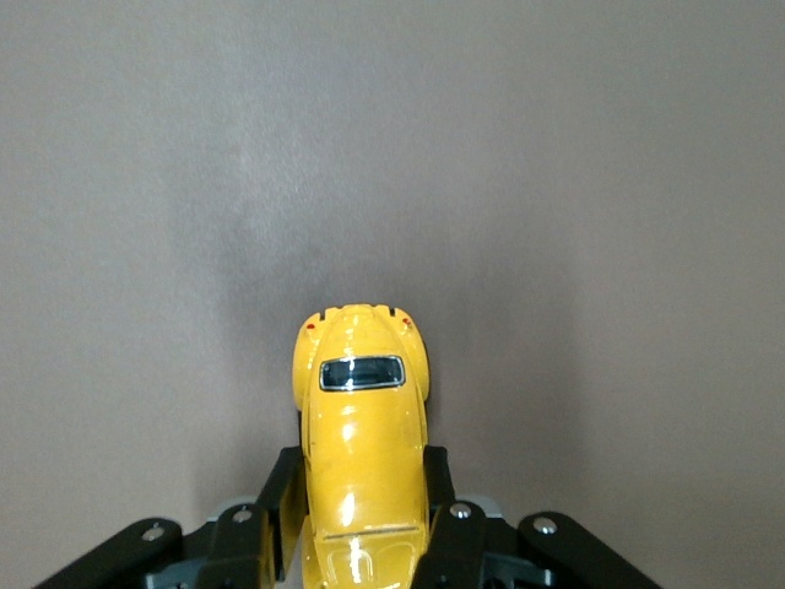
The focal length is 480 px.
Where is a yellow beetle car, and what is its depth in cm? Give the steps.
Position in the image: (361, 379)
Endpoints: (302, 446), (423, 446)
Apparent size = 423 - 302 = 121 px
True size ≈ 3.6 cm
Depth = focal length * true size / apparent size = 480 * 3.6 / 121 = 14.3 cm
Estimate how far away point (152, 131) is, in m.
0.173
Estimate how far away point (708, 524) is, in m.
0.192
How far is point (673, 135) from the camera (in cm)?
19.1
